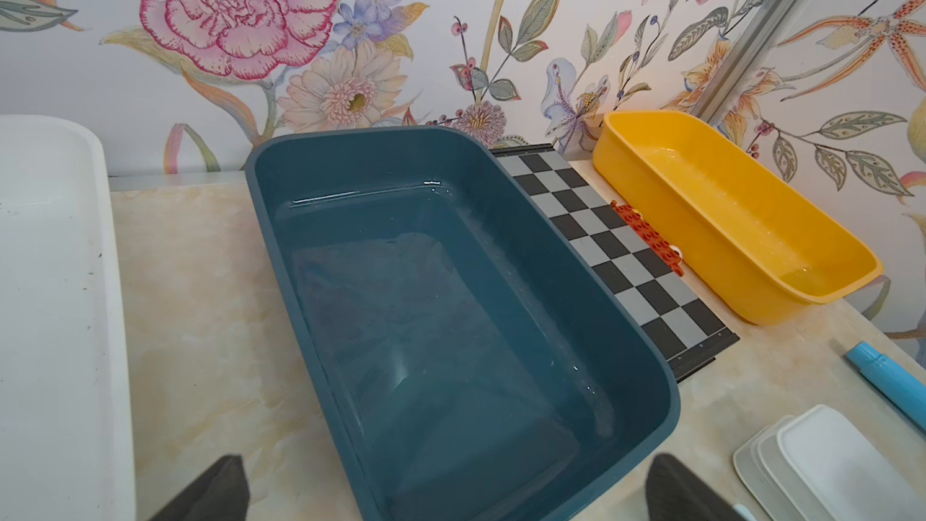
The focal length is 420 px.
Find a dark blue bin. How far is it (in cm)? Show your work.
Pixel: (498, 388)
Endpoints: (287, 136), (570, 517)
Size in the image = √((570 - 287)² + (517 - 136)²) = 475 px
Physical size ≈ 35.0 cm
Distance from the camera = focal length · physical size / size in the image = 420 · 35.0 / 475 = 30.9 cm
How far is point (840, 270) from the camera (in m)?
0.558
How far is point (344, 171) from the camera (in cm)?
43.0
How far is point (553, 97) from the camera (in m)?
0.600
